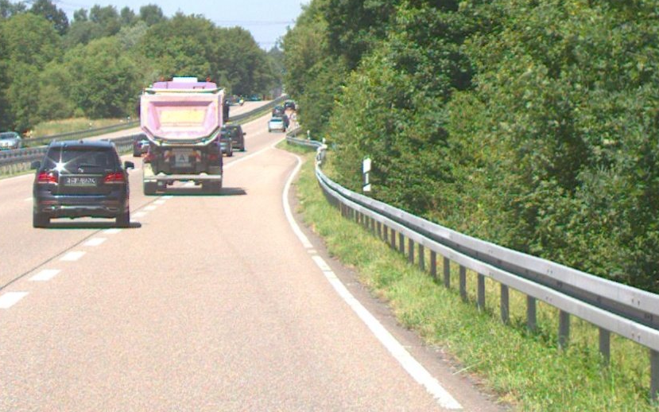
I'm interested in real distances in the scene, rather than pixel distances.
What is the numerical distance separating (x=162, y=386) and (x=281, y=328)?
6.06 m

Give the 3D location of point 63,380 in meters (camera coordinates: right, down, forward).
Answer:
(-1.80, 1.17, 18.35)

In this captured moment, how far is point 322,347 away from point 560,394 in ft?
17.2

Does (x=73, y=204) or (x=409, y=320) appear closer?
(x=409, y=320)

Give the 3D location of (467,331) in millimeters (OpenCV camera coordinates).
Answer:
(1119, 1007, 22121)

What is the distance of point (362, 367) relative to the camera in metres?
19.7

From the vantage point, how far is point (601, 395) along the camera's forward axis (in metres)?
15.7

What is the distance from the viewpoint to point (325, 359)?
67.2ft

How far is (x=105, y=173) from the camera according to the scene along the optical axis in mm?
52347

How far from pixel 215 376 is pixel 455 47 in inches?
1378

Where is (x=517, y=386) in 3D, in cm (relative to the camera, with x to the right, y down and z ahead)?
(120, 114, 1744)

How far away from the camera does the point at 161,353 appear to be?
68.2 feet

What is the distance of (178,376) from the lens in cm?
1871

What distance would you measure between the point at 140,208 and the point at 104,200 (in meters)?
0.92

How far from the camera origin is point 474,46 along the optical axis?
50.9m

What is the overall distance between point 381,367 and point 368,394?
7.21 feet

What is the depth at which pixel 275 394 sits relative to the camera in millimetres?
17444

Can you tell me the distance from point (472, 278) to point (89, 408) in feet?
44.5

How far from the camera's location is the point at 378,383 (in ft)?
60.6
